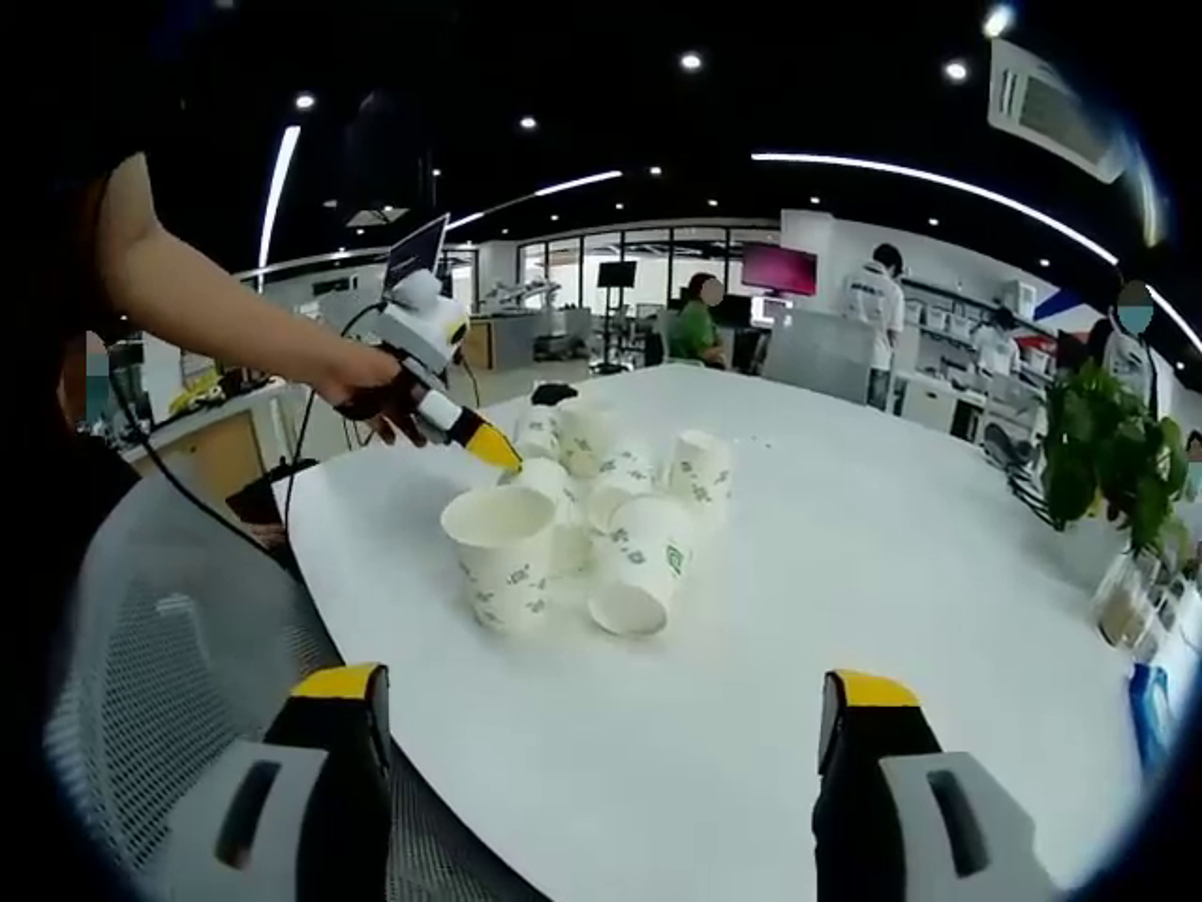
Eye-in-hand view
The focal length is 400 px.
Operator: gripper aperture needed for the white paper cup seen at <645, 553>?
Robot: 6 centimeters
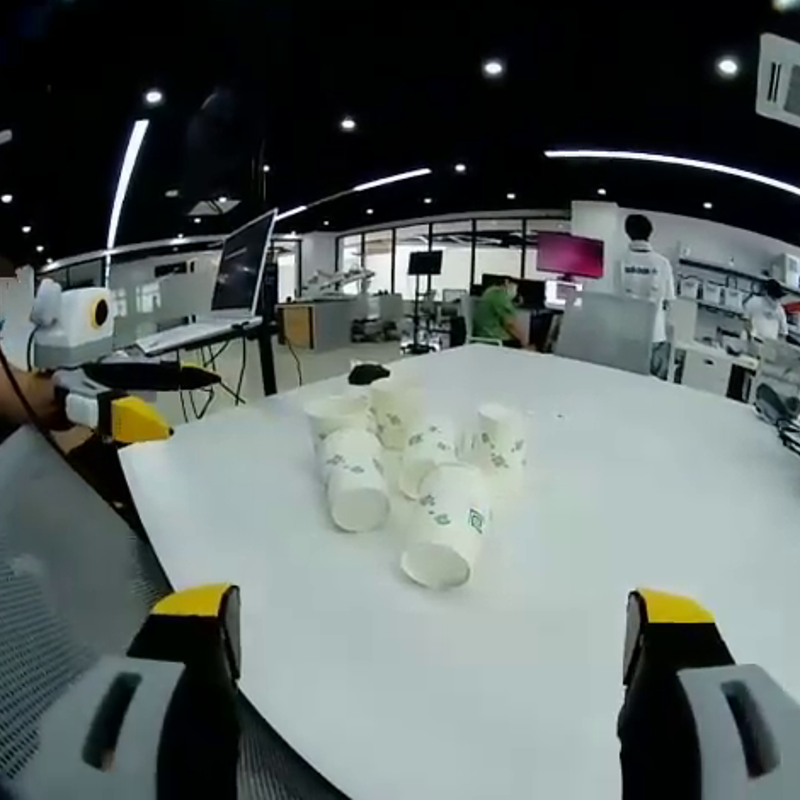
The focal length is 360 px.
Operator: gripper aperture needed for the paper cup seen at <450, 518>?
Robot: 5 centimeters
